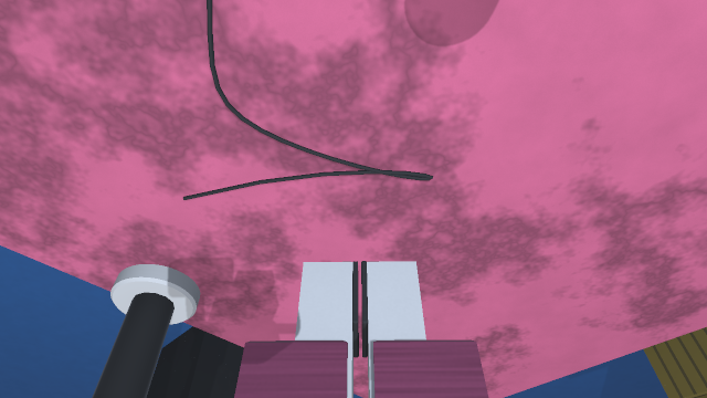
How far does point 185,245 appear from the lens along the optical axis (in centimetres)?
44.7

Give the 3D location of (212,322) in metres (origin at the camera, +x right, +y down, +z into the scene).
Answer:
(-0.174, 0.152, 0.545)

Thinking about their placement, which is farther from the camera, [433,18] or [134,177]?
[134,177]

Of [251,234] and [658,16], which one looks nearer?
[658,16]

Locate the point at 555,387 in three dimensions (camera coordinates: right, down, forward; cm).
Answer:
(109.9, 102.7, 240.8)

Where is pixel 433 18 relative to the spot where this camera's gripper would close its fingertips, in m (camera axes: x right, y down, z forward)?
(0.051, -0.143, 0.166)

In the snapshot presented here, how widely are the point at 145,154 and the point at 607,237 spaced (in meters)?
0.441

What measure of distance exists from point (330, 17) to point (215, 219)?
22.3 centimetres

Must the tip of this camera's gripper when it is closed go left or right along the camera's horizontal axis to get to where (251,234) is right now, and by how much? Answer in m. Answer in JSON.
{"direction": "left", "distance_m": 0.103}

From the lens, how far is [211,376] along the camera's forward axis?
173.3cm

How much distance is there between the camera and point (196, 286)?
48.9cm

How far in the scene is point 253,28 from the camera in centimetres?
29.6

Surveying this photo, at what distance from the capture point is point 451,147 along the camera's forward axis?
365 mm

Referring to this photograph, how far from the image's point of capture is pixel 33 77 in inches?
12.57

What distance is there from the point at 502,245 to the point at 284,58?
0.937 ft

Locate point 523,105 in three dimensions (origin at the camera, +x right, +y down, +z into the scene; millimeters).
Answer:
(130, -72, 339)

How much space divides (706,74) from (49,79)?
478 mm

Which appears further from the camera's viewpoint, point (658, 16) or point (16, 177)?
point (16, 177)

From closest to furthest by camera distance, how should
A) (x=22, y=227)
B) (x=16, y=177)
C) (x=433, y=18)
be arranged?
(x=433, y=18) → (x=16, y=177) → (x=22, y=227)

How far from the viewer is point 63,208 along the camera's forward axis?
1.342 ft

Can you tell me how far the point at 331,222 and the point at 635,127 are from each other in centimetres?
26.9

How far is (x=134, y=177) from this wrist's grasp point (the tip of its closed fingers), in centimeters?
32.5

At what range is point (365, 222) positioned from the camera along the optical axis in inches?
16.77

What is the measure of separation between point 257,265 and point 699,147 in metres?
0.419

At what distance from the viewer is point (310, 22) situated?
0.294 m

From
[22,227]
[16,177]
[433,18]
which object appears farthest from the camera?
[22,227]
